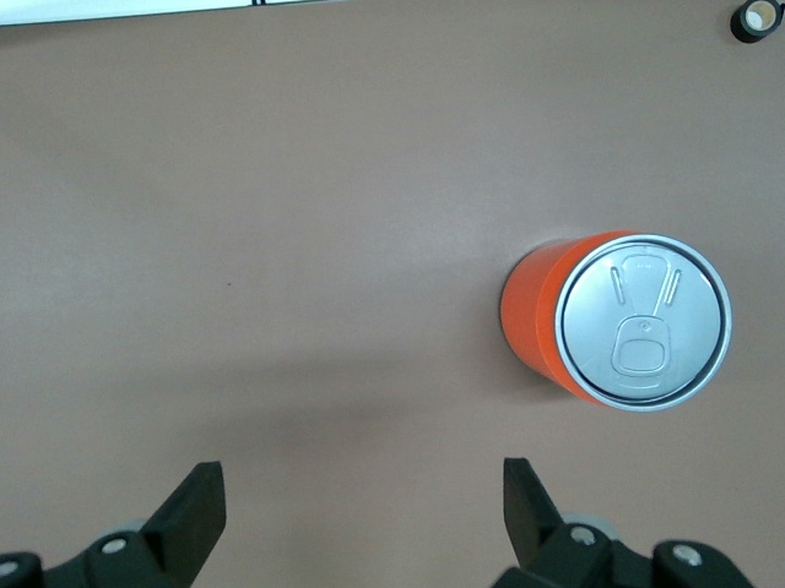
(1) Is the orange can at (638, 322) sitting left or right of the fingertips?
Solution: right
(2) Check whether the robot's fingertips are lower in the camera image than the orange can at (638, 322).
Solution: yes
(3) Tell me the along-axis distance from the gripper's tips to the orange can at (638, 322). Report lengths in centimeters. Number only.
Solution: 27.3
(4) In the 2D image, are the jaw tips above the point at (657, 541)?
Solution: yes
